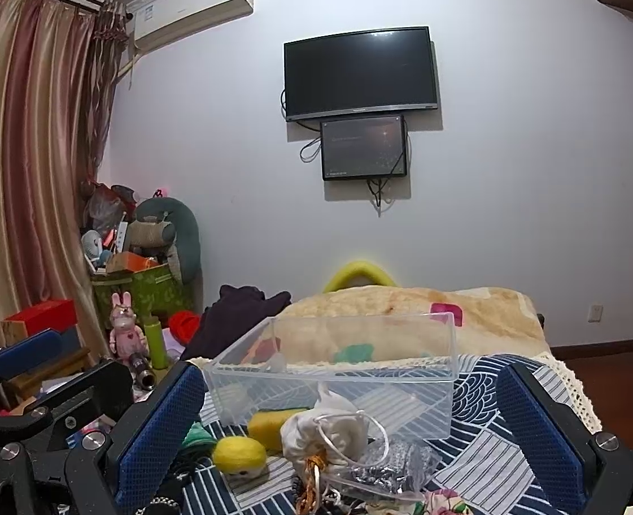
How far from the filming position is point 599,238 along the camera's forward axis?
1335 millimetres

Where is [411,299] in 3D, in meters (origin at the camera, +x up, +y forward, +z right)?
(-0.112, 0.899, 0.251)

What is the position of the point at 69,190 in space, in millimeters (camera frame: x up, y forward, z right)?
(393, 1607, -1420)

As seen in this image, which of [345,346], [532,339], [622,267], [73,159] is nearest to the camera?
[345,346]

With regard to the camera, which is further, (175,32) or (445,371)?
(175,32)

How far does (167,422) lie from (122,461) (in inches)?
0.85

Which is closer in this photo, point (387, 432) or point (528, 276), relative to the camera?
point (387, 432)

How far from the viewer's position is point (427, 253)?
160.9cm

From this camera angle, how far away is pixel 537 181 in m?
1.394

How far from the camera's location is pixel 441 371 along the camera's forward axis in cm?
40.0

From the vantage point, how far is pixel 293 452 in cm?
22.9

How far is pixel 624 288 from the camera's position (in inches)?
52.16

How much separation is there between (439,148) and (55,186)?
200.9cm

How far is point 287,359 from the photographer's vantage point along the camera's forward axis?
19.11 inches

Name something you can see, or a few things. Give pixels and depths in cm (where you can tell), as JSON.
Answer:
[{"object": "white drawstring pouch", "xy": [324, 432], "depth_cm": 22.9}, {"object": "clear plastic bin", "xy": [335, 376]}, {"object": "yellow ball", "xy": [240, 454], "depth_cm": 25.7}]

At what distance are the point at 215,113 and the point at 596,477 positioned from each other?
2.033 metres

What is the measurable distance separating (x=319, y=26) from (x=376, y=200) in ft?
3.235

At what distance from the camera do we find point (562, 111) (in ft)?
4.220
